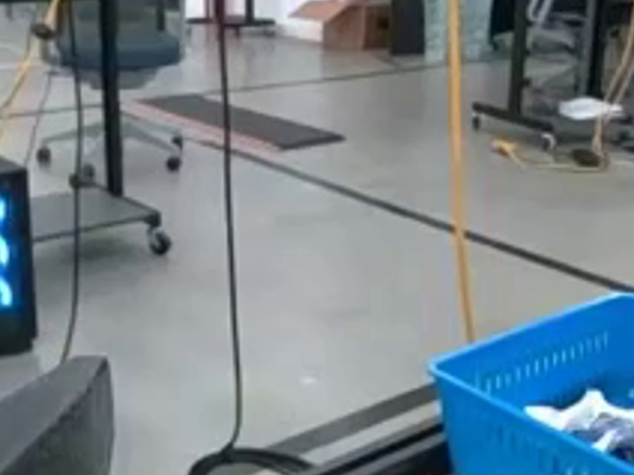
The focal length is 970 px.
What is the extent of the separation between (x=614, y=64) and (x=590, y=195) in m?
0.891

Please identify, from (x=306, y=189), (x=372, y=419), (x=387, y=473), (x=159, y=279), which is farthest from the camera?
(x=306, y=189)

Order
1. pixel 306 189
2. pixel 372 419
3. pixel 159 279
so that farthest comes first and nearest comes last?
pixel 306 189 > pixel 159 279 > pixel 372 419

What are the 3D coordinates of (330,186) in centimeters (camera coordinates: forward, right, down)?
(302.5, 3.8, -15.9)

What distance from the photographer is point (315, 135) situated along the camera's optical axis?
3570 millimetres

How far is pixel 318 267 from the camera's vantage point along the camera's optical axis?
7.950 ft

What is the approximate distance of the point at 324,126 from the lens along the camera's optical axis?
370.9 cm

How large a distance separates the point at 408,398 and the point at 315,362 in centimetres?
22.0

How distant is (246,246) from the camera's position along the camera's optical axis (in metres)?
2.556

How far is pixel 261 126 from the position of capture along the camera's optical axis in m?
3.687

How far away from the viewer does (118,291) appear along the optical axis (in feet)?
7.543

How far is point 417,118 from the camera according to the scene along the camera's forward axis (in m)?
3.815

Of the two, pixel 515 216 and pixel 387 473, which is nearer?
pixel 387 473

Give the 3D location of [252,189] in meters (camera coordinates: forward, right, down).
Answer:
(2.996, -0.202, -0.149)

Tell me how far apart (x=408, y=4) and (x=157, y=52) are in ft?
7.940

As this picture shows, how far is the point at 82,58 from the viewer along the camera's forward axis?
2.569 metres

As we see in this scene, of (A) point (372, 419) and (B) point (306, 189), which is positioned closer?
(A) point (372, 419)

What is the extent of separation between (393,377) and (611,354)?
1.414m

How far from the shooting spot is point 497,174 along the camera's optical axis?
3.080 meters

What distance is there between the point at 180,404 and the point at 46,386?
1.751 metres

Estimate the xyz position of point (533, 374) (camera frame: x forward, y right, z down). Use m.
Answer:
(0.467, 0.103, 0.065)

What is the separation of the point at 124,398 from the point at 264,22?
3.739m
